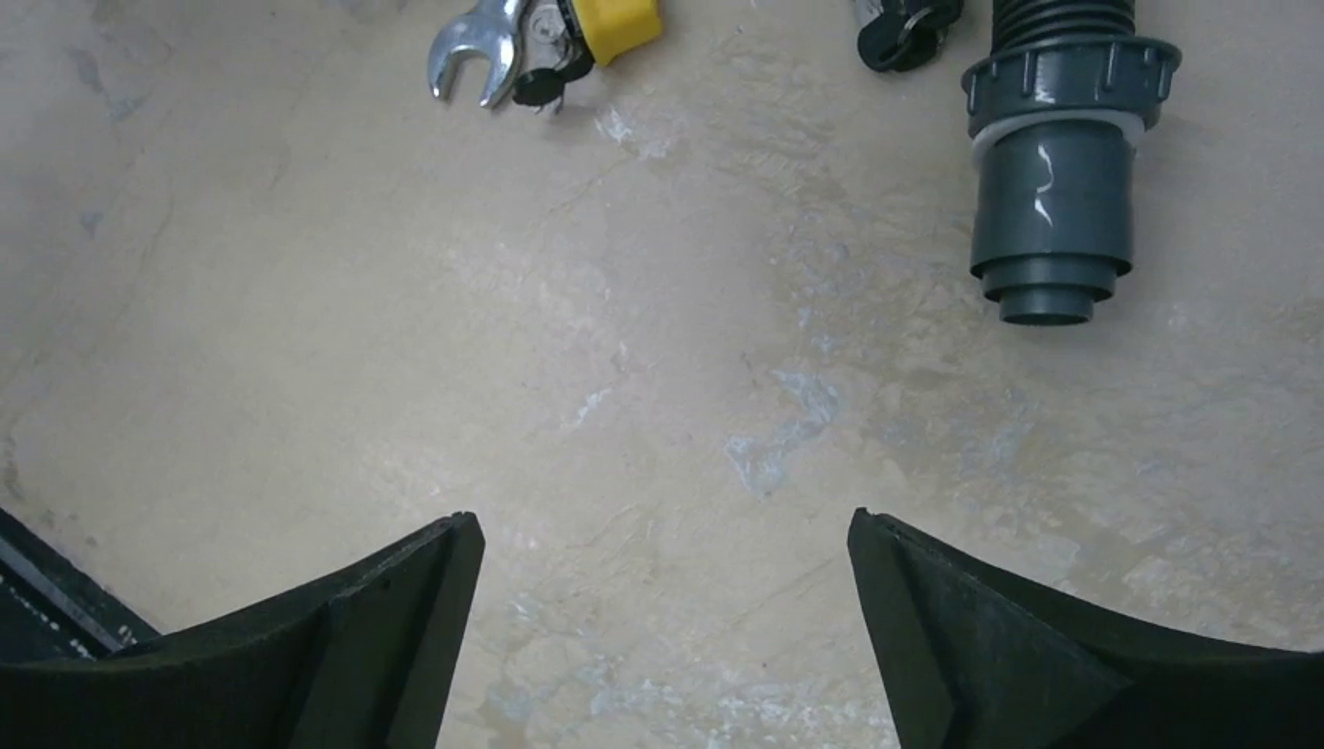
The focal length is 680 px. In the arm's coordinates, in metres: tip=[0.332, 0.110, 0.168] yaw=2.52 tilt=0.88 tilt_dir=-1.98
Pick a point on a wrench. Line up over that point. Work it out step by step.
Wrench: pixel (480, 35)
Spot straight below the gripper: (753, 506)
Gap right in the picture ≈ -0.128 m
Gap up in the picture ≈ 0.232 m
Picture right, in the arm's axes = (cos(yaw), sin(yaw)) = (cos(2.52), sin(2.52)) = (-0.813, 0.582)
Picture up, in the arm's axes = (-sin(yaw), cos(yaw)) = (-0.582, -0.813)
Move = gap right * picture right + gap up * picture up = -0.128 * (-0.813, 0.582) + 0.232 * (-0.582, -0.813) = (-0.031, -0.263) m
New position = tip + move = (0.332, 0.110) + (-0.031, -0.263) = (0.301, -0.153) m
Length of the move = sqrt((-0.031)^2 + (-0.263)^2) = 0.265 m
Already lined up (within 0.02 m)? 0.265 >= 0.02, so no
